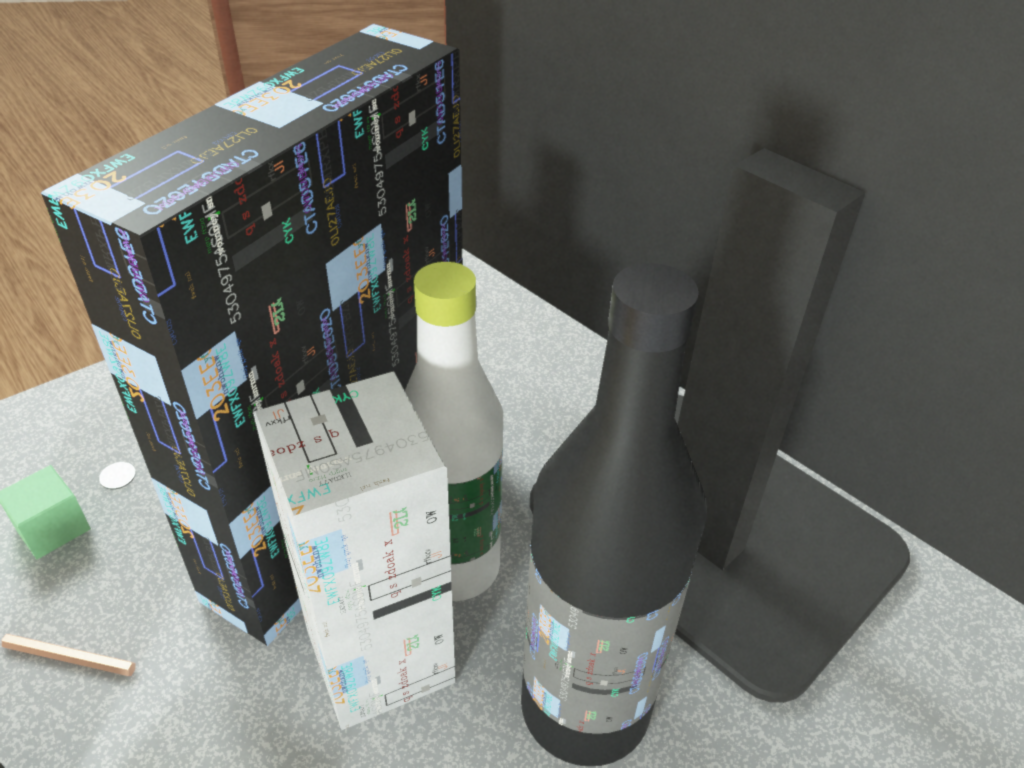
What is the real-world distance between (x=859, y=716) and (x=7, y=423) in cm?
62.5

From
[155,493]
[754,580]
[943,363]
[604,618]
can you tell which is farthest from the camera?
[155,493]

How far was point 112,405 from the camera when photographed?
685 millimetres

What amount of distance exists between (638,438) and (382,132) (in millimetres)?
210

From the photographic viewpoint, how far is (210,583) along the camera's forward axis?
0.527 meters

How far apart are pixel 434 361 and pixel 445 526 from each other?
8.3 centimetres

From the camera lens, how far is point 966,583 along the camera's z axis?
1.917 ft

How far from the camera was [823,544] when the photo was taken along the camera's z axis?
59.2cm

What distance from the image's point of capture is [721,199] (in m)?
0.467

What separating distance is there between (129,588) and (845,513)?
1.572 feet

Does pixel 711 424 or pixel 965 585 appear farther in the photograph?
pixel 965 585

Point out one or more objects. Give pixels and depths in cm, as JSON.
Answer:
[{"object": "block", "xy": [44, 511], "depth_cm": 56.4}]

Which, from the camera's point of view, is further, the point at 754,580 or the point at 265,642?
the point at 754,580

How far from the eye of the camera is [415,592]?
445mm

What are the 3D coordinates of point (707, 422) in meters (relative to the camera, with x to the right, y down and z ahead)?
(0.114, 0.023, 0.518)

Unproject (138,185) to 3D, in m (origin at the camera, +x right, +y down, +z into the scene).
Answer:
(-0.153, -0.081, 0.363)

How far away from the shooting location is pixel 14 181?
2.474 m

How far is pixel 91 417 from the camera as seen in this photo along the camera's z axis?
0.675 metres
